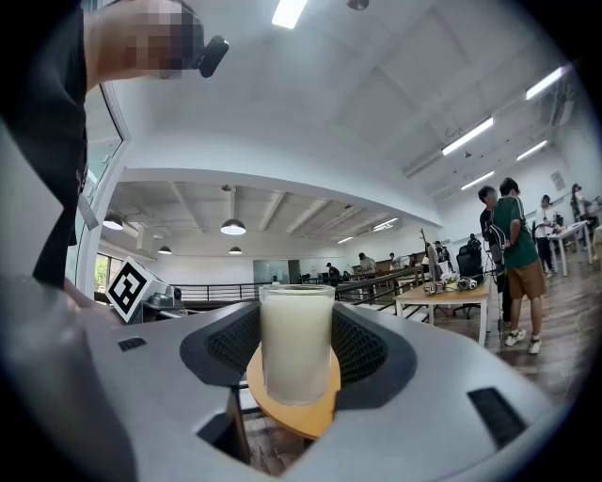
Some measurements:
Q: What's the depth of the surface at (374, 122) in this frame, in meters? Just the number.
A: 2.12
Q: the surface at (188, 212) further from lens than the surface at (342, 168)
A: Yep
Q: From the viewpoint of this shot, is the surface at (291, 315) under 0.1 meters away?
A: Yep
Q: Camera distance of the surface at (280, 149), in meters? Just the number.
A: 1.58
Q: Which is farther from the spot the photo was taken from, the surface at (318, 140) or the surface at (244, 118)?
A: surface at (318, 140)
